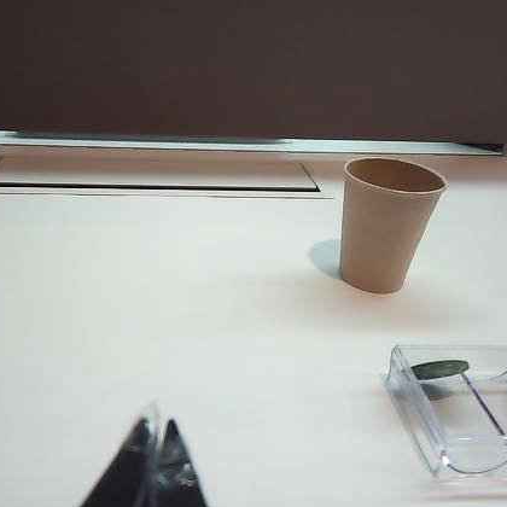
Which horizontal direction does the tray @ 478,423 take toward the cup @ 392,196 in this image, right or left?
left
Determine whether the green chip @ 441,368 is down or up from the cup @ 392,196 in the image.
down
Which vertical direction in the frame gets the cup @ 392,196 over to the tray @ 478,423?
down
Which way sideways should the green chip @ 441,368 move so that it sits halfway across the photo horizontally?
left
